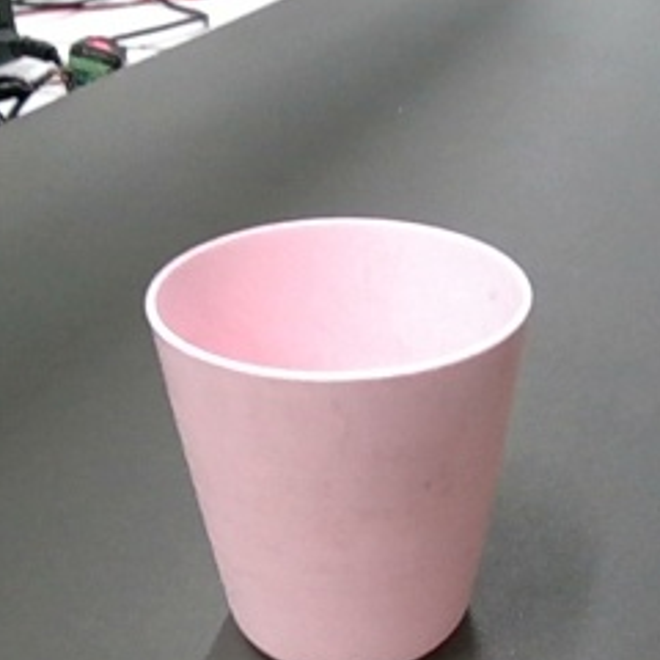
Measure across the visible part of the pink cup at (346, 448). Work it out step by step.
Real size ≈ 6.2 cm
Edges: (185, 448), (501, 448)
Size in pixels = 501 − 185 = 316 px
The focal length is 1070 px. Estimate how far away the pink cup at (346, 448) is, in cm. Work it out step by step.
Distance = focal length × real size / size in pixels = 1070 × 6.2 / 316 = 21.0 cm
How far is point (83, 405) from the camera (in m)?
0.34
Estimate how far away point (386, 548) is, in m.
0.21
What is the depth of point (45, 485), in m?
0.30
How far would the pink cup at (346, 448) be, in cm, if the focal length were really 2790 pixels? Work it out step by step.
Distance = focal length × real size / size in pixels = 2790 × 6.2 / 316 = 54.7 cm
